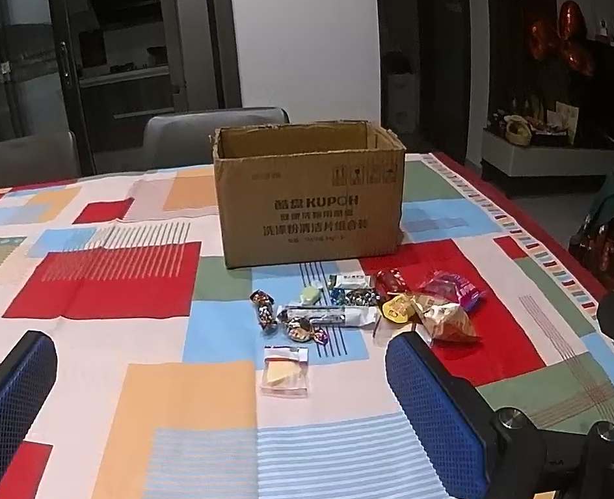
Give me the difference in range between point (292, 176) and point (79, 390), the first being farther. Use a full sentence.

From the camera, point (292, 176) is more distant than point (79, 390) by 0.133 meters.

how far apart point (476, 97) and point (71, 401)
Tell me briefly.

Straight-line distance, point (476, 97) to point (71, 401): 3.008 meters.

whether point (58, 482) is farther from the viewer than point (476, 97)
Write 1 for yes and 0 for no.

0

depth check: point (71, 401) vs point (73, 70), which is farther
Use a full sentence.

Of point (71, 401) and point (73, 70), the more distant from the viewpoint is point (73, 70).

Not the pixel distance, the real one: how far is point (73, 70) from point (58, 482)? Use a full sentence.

distance from point (73, 70) to point (58, 482) is roughly 1.727 meters

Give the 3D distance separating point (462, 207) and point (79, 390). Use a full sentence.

Measured in 3D, the distance from point (462, 207) to point (79, 390) is 0.637 meters.

